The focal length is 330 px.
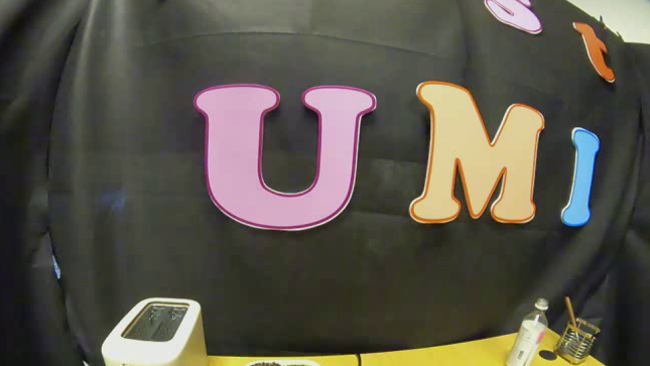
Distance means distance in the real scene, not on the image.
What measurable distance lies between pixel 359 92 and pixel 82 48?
1.917ft

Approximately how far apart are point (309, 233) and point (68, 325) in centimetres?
58.3

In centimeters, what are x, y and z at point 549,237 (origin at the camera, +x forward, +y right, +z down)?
(66.7, 57.8, 11.4)

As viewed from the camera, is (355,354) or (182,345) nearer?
(182,345)

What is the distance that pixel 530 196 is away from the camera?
63.2cm

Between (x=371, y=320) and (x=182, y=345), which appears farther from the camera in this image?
(x=371, y=320)

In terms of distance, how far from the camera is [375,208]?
58.3 cm

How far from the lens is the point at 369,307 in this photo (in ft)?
1.977

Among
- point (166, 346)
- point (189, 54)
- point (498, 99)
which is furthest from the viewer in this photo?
point (498, 99)

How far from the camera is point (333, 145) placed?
561mm

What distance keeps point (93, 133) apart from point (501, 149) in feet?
2.649

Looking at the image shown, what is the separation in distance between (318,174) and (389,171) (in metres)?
0.129

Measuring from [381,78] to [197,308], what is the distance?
573 mm

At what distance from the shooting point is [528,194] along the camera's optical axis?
0.629m

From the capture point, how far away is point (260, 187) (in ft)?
1.814

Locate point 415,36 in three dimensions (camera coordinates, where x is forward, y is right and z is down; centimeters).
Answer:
(57.8, 18.7, -34.7)

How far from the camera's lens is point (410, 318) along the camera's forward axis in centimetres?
62.2

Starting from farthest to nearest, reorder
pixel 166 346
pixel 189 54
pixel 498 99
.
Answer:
1. pixel 498 99
2. pixel 189 54
3. pixel 166 346

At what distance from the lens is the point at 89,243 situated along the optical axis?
0.502 meters

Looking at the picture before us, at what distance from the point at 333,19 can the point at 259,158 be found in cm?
34.7

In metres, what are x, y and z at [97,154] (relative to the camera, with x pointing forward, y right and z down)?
(0.503, -0.424, -0.087)

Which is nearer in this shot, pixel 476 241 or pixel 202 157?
pixel 202 157

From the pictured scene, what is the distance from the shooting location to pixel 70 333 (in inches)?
18.25
